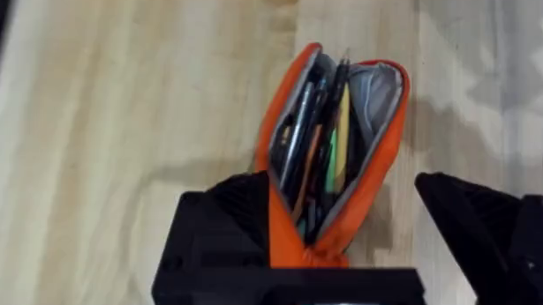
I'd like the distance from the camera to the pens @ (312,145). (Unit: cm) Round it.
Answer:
Maybe 30 centimeters.
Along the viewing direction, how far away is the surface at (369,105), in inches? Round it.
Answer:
The camera is 12 inches from the surface at (369,105).
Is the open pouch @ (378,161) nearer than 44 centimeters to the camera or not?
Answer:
yes
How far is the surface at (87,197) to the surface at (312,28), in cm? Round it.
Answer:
Around 30 centimeters, point to point.
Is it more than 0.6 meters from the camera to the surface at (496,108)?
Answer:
no
